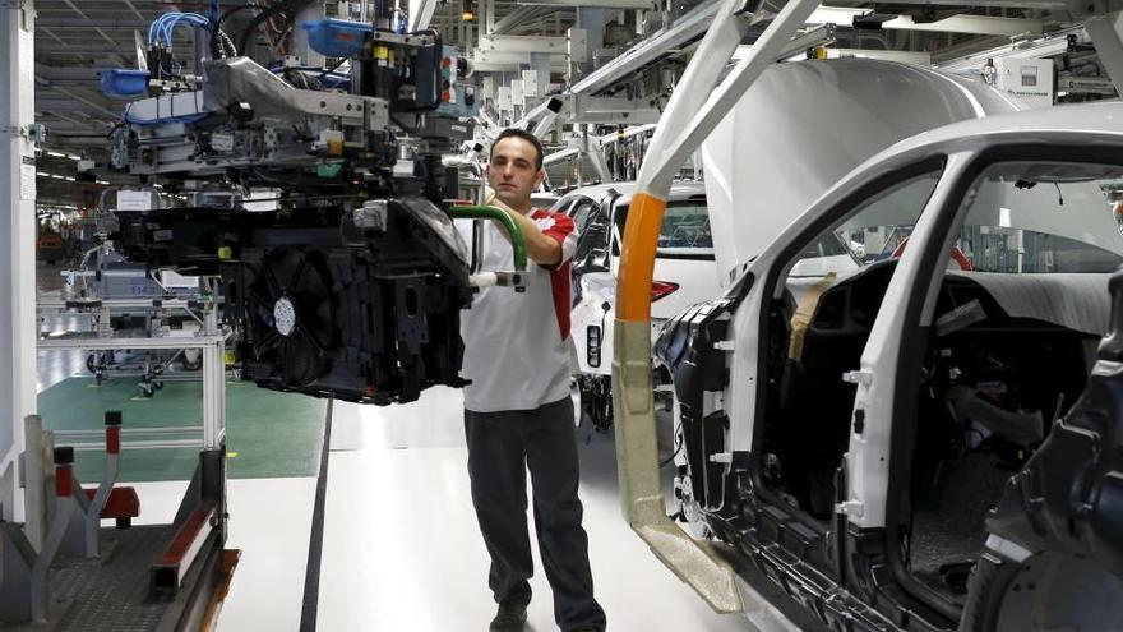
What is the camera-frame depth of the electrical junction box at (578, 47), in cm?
803.1
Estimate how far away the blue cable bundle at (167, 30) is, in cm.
318.4
